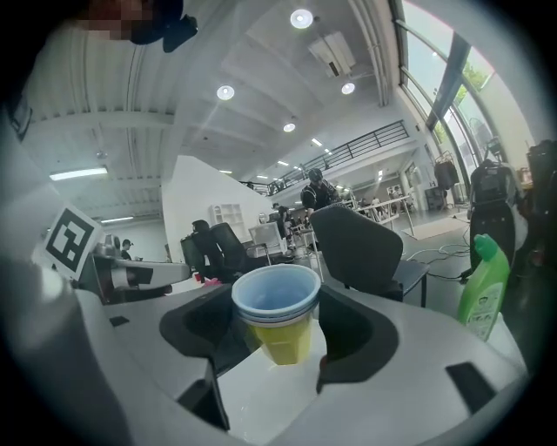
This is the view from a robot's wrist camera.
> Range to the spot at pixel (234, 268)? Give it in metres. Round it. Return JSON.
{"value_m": 1.4}
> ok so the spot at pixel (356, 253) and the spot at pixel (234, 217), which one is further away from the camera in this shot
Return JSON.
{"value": "spot at pixel (234, 217)"}
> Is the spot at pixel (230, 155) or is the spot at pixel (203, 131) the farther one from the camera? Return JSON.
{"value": "spot at pixel (230, 155)"}
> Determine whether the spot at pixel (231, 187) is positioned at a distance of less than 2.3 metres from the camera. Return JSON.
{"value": false}
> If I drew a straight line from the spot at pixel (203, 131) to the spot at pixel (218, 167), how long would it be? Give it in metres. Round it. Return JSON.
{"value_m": 2.8}
